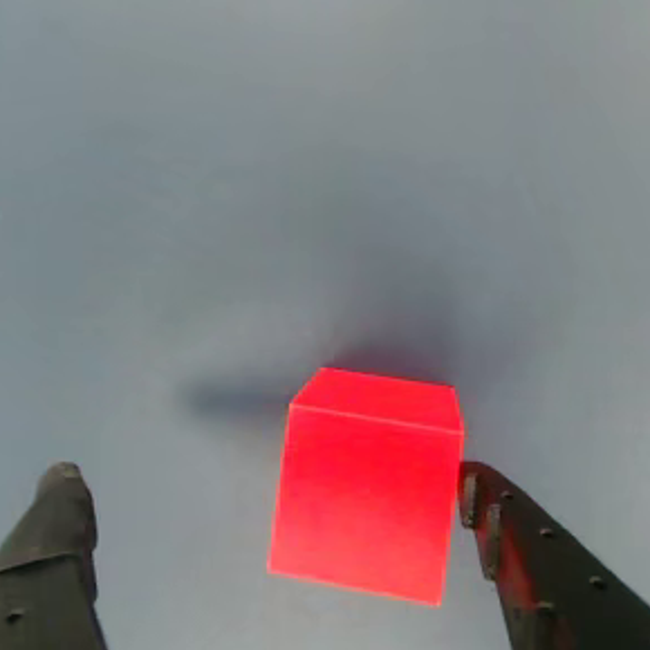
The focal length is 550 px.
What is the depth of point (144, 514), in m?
0.173
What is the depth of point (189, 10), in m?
0.151
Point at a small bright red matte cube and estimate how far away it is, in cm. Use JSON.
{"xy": [373, 440], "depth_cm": 11.5}
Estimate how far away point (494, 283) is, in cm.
15.4
